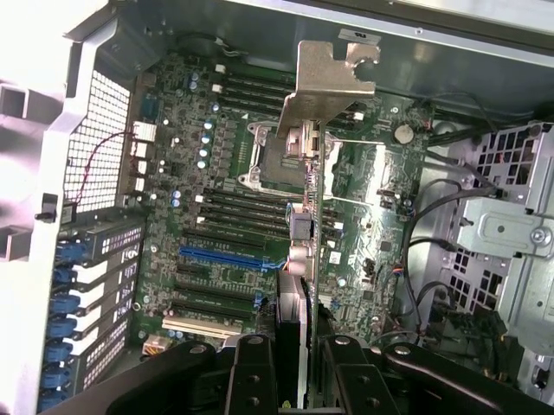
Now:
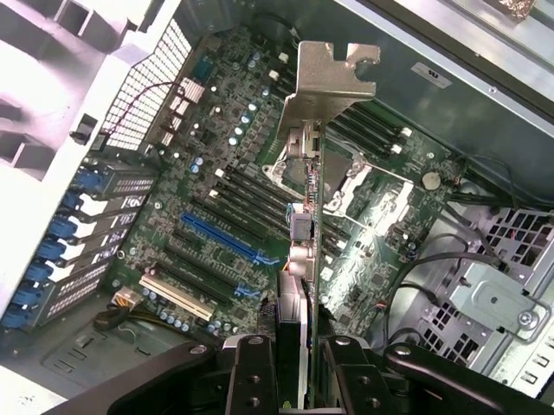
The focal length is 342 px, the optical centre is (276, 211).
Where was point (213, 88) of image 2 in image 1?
[165, 121]
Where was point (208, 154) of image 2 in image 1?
[183, 184]
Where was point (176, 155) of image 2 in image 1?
[153, 196]
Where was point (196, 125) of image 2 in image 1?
[162, 162]
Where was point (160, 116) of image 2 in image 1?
[125, 166]
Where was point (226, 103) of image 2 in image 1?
[183, 131]
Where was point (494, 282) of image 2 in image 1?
[495, 211]
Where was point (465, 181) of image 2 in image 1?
[437, 122]
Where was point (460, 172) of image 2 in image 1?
[429, 116]
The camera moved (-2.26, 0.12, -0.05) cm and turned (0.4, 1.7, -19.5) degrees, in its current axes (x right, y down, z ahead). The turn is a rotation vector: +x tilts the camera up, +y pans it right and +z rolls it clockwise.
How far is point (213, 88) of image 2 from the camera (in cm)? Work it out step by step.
Same point in image 1: (165, 121)
Lens distortion: small
With the camera's turn undone = (165, 121) rotated by (-0.4, -1.7, 19.5) degrees = (191, 89)
Shift in x = 191 - 213 = -22 px
Pixels from centre = 191 - 276 = -85 px
Depth = (focal length * move right - pixels from centre * move ahead) / shift = (342 * (-2.26) - (-85) * (-0.05)) / (-22) = (-772.92 - 4.25) / (-22) = -777.17 / (-22) = 35.3 cm
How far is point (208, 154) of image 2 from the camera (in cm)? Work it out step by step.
Same point in image 1: (183, 184)
Lens distortion: small
With the camera's turn undone = (183, 184) rotated by (-0.4, -1.7, 19.5) degrees = (186, 155)
Shift in x = 186 - 208 = -22 px
Pixels from centre = 186 - 276 = -90 px
Depth = (focal length * move right - pixels from centre * move ahead) / shift = (342 * (-2.26) - (-90) * (-0.05)) / (-22) = (-772.92 - 4.5) / (-22) = -777.42 / (-22) = 35.3 cm
